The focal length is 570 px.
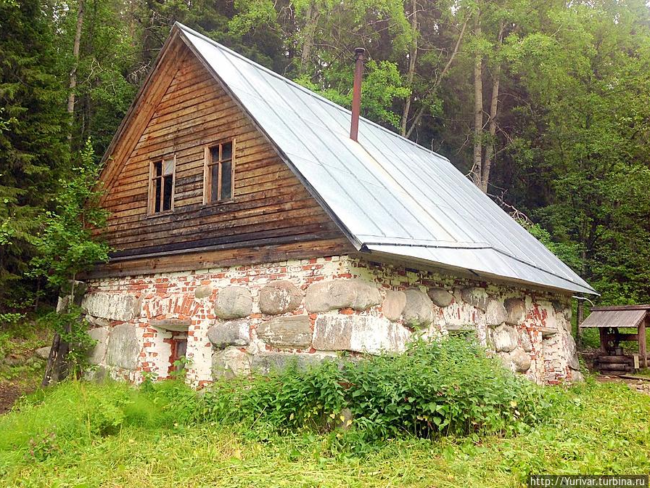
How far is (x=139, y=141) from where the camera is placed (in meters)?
9.90

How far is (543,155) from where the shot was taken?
22178 mm

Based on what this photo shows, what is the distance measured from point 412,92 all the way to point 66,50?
13.7 metres

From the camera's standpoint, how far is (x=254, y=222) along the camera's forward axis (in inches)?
310

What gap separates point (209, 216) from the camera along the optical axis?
27.9 ft

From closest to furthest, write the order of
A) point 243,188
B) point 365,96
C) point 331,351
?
1. point 331,351
2. point 243,188
3. point 365,96

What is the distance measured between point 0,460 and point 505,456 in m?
5.00

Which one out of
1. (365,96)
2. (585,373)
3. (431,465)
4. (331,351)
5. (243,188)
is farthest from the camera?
(365,96)

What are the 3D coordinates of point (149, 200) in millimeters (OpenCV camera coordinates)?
(-2926, -718, 9467)

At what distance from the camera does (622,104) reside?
19.6m

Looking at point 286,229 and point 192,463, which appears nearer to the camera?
point 192,463

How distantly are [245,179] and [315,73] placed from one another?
55.2 ft

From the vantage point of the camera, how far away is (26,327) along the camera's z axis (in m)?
13.0

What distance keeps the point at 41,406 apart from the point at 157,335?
1.89 m

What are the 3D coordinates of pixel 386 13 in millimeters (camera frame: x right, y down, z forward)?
(2506, -9419, 23283)

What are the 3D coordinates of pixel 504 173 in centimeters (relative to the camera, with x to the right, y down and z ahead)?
(786, -310, 2493)

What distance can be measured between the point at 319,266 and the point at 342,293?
1.77ft

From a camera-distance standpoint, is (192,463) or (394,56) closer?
(192,463)

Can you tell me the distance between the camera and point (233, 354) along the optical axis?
7663mm

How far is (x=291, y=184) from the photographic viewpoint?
7527 mm

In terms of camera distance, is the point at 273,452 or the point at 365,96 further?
the point at 365,96

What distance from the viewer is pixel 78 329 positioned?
366 inches

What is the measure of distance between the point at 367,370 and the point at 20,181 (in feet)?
32.8
